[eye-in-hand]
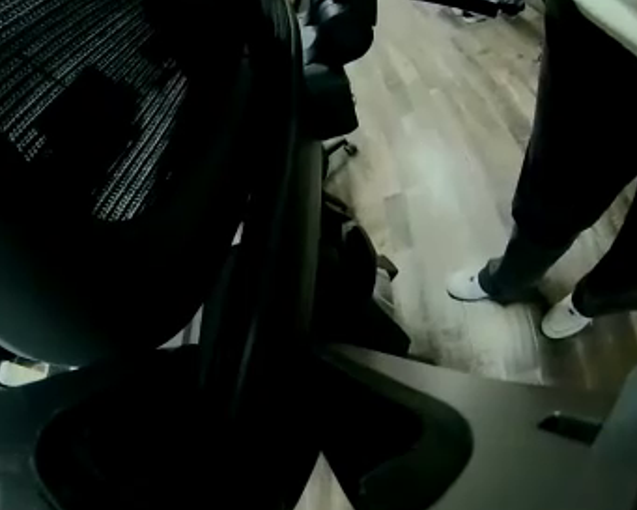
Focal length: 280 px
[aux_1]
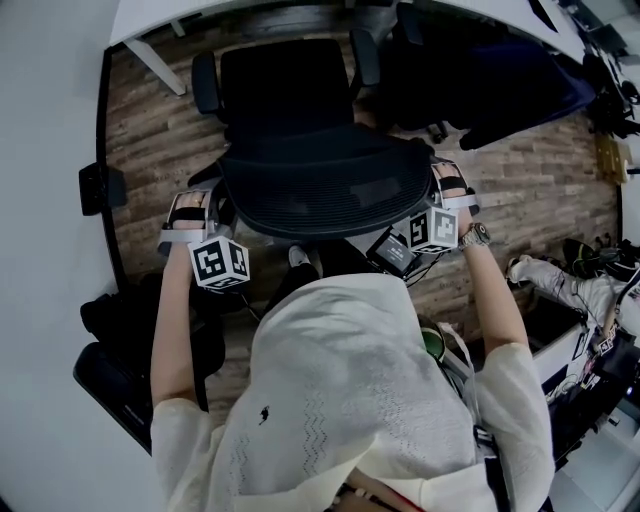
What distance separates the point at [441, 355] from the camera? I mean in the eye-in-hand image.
Approximately 0.93 m.

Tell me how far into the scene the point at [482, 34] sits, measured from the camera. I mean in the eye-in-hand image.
The camera is 1.24 m from the point at [482, 34].

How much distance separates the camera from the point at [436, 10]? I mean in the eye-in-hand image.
1.47 m from the camera.

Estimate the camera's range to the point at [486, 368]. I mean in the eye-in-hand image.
0.85 m from the camera.

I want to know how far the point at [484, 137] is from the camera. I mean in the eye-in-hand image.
1.10 m from the camera.

